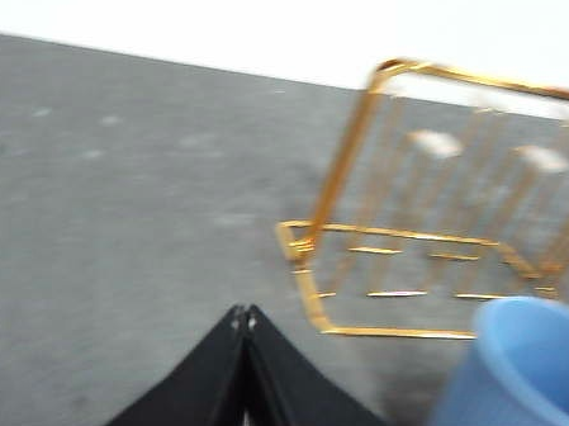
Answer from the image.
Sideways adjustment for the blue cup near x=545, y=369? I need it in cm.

right: 15.8 centimeters

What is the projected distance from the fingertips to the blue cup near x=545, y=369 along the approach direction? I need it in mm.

140 millimeters

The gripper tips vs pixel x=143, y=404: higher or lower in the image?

higher

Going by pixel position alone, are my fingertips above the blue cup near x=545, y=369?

yes

